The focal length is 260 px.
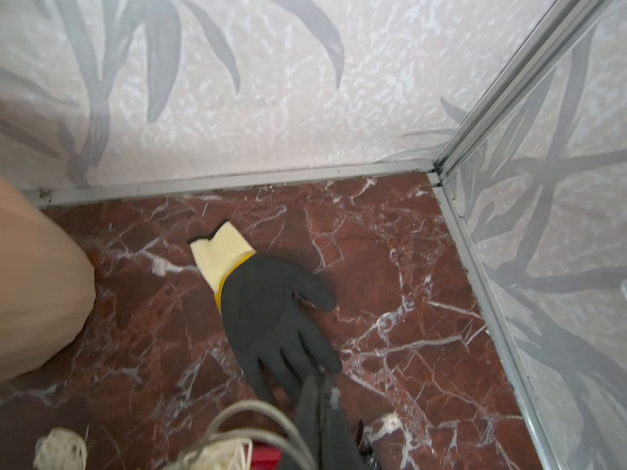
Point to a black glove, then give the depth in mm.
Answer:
(275, 317), 314 mm

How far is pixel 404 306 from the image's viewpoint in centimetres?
37.4

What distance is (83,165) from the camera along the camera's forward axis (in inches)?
14.51

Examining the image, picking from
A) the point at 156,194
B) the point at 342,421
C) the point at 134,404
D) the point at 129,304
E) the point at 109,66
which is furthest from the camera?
the point at 156,194

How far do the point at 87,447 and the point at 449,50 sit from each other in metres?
0.58

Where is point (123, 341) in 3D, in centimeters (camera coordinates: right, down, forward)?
(-22.5, 11.8, 31.5)

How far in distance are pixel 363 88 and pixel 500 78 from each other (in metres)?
0.20

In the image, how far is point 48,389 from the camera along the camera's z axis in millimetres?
289

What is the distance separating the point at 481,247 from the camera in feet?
1.53

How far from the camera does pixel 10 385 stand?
28.6cm

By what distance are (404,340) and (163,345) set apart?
0.31 meters

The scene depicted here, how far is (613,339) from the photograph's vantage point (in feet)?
0.98

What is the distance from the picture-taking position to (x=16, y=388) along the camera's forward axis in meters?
0.28

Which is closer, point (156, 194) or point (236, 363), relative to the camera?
point (236, 363)

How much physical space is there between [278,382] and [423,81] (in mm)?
409

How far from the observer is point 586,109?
0.30 meters

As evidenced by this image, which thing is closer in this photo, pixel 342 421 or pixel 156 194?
pixel 342 421

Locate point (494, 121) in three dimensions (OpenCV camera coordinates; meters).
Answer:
(0.279, -0.163, 0.403)
